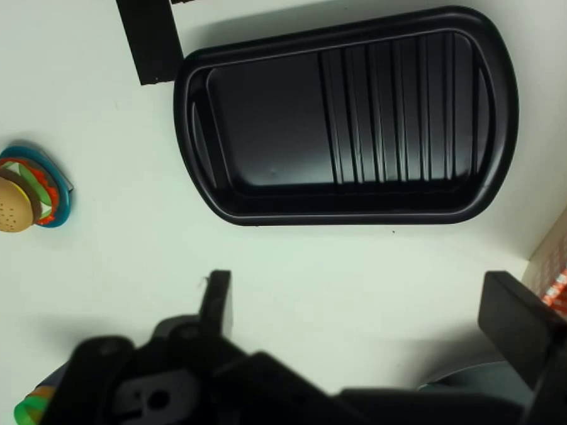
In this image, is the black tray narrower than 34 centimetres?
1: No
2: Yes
2

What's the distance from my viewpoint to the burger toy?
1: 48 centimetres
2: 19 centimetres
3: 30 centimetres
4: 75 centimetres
1

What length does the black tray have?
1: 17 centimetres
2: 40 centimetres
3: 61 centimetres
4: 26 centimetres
4

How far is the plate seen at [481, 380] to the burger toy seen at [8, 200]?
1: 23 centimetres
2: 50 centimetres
2

